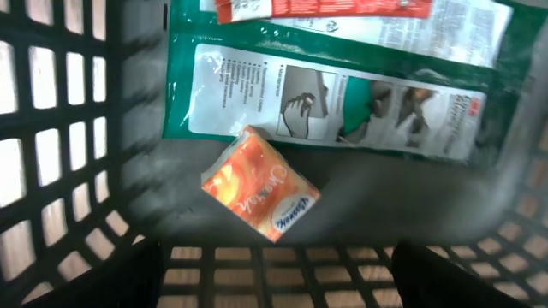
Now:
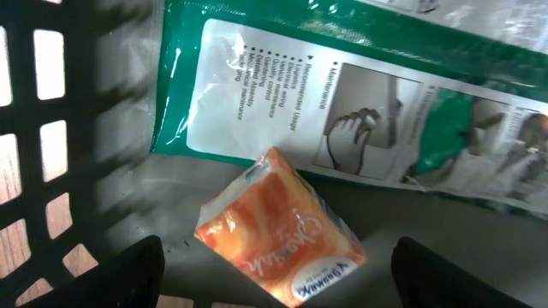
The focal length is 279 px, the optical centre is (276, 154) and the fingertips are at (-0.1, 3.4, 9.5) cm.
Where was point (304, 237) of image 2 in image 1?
[276, 179]
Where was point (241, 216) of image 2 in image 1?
[233, 169]
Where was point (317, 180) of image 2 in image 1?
[279, 146]
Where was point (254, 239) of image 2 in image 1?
[243, 185]
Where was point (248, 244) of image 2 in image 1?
[239, 189]
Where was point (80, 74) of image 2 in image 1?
[113, 86]
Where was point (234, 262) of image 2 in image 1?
[230, 205]
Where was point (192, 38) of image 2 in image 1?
[188, 56]
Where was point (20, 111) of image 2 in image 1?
[85, 108]
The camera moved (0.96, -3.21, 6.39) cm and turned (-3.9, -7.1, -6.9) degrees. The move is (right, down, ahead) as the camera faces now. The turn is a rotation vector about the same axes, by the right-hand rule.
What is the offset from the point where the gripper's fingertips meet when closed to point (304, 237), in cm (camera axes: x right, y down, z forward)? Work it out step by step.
Same point in image 1: (276, 179)
Lens distortion: small
With the camera's turn undone = (276, 179) rotated by (3.9, 7.1, 6.9) degrees = (309, 162)
Disparity in y = 162 - 237 = -75 px
Pixels from centre = 162 - 154 = 8 px
Depth = (focal length · move down - pixels from centre · move ahead) / disparity = (279 · (-3.21) - 8 · 6.39) / (-75) = (-895.59 - 51.12) / (-75) = -946.71 / (-75) = 12.6 cm
Right of the camera = (x - centre x) · depth / focal length = (304 - 276) · 12.6 / 279 = 1.3 cm
Down from the camera = (y - centre y) · depth / focal length = (237 - 154) · 12.6 / 279 = 3.7 cm
From the fingertips = (right, down, depth) - fingertips = (1.3, 3.7, 12.6) - (-0.1, 3.4, 9.5) = (1.4, 0.3, 3.1) cm
If I closed now, would that point be between the fingertips? no
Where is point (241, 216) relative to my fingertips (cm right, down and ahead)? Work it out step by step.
Same point in image 1: (233, 169)
Lens distortion: small
With the camera's turn undone = (233, 169) rotated by (3.9, 7.1, 6.9) degrees = (268, 147)
Disparity in y = 147 - 216 = -69 px
Pixels from centre = 147 - 154 = -7 px
Depth = (focal length · move down - pixels from centre · move ahead) / disparity = (279 · (-3.21) - (-7) · 6.39) / (-69) = (-895.59 - (-44.73)) / (-69) = -850.86 / (-69) = 12.3 cm
Right of the camera = (x - centre x) · depth / focal length = (241 - 276) · 12.3 / 279 = -1.5 cm
Down from the camera = (y - centre y) · depth / focal length = (216 - 154) · 12.3 / 279 = 2.7 cm
From the fingertips = (right, down, depth) - fingertips = (-1.5, 2.7, 12.3) - (-0.1, 3.4, 9.5) = (-1.4, -0.7, 2.8) cm
If I closed now, would that point be between the fingertips? no
